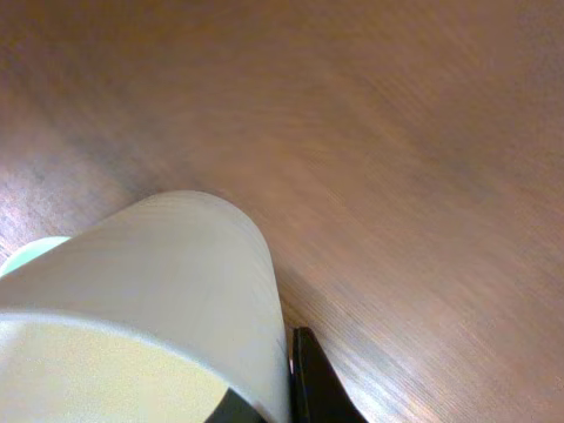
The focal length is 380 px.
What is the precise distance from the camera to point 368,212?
24.8 cm

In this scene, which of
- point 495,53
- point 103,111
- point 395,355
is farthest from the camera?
point 395,355

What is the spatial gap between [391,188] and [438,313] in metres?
0.095

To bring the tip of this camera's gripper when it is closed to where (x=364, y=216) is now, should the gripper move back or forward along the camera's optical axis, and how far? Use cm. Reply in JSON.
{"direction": "forward", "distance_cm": 15.4}

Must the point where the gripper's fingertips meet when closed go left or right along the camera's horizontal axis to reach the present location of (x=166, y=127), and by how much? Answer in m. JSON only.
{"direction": "left", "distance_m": 0.076}

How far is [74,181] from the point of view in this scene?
264mm

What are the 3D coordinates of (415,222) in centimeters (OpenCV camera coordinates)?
(8.7, 0.7, 24.6)

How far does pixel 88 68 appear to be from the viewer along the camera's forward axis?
9.59 inches

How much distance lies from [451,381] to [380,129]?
0.619 ft

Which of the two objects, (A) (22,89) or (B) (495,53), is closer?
(B) (495,53)

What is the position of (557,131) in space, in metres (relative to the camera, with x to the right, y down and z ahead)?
(0.165, -0.048, 0.223)

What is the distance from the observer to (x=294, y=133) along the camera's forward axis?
0.240 metres

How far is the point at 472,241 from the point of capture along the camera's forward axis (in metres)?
0.245

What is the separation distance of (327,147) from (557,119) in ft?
0.451

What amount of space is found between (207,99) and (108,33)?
0.072 m

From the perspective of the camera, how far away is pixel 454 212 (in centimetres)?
24.2

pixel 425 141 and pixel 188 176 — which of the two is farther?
pixel 188 176

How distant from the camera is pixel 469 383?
0.271 m

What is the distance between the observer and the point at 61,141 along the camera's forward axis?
25.8 centimetres

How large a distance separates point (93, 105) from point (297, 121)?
0.133 m

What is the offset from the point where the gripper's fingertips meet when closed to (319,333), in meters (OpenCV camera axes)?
(0.025, 0.053, 0.178)

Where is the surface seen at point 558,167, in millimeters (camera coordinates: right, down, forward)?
(170, -27, 228)

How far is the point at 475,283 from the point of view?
252 mm

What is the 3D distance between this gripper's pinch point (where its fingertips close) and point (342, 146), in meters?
0.166

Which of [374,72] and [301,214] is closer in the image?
[374,72]

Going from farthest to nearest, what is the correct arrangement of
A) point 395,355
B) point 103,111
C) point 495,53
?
point 395,355
point 103,111
point 495,53

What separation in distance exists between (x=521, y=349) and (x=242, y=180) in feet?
0.741
